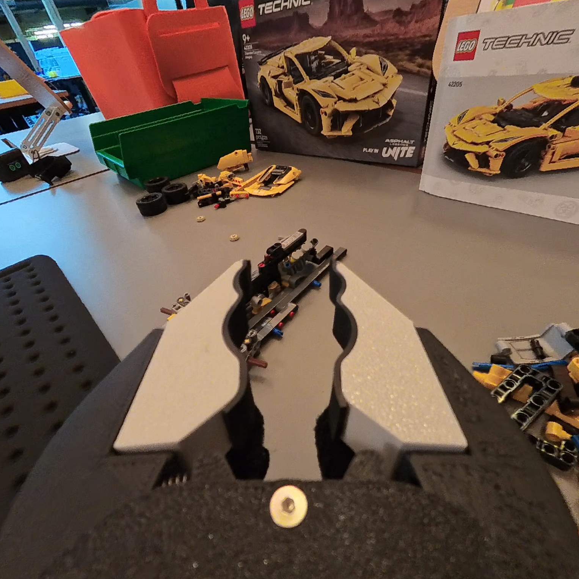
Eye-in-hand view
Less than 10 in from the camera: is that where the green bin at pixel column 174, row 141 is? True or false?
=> false
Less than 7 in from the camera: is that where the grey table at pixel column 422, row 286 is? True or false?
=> false
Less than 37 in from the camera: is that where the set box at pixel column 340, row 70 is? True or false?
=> true
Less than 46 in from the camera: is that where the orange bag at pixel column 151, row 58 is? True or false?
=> true
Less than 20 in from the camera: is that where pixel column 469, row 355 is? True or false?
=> true
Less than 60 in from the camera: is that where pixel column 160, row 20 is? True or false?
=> true
